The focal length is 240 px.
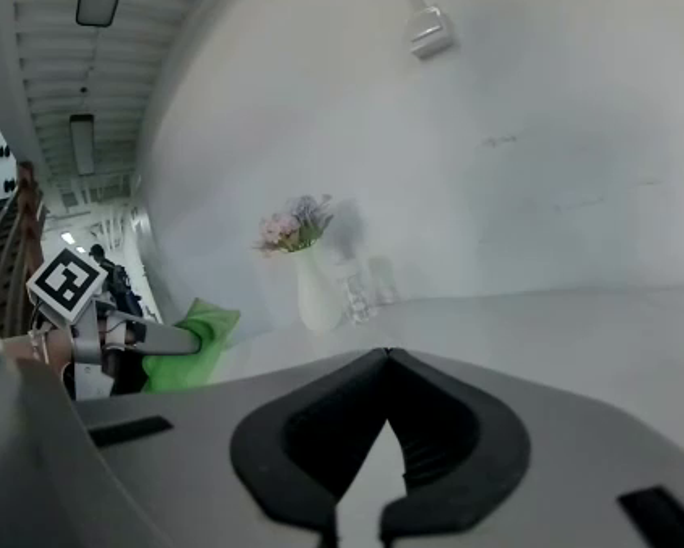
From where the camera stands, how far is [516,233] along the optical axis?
39.2 centimetres

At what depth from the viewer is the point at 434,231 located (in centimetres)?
50.4

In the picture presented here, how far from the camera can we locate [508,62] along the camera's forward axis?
275 mm

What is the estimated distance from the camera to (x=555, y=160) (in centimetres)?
29.8

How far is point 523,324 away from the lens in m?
0.34

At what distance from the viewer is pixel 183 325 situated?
281 millimetres

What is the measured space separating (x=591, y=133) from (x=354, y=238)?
58.5 cm

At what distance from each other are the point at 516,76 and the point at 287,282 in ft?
3.00

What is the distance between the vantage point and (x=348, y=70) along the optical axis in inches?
19.00

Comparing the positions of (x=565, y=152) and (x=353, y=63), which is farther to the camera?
(x=353, y=63)

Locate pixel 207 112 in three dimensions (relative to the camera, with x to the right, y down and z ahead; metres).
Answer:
(-0.683, -0.738, 0.975)

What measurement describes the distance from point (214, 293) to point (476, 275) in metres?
1.52

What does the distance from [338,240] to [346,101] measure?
376 mm

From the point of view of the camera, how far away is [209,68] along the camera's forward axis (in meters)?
0.89

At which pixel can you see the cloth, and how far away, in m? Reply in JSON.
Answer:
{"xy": [199, 367], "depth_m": 0.276}

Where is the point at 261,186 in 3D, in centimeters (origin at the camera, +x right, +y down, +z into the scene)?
(-30.2, -30.8, 84.9)

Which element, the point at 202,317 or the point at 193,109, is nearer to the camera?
the point at 202,317

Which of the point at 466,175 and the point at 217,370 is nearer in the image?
the point at 466,175
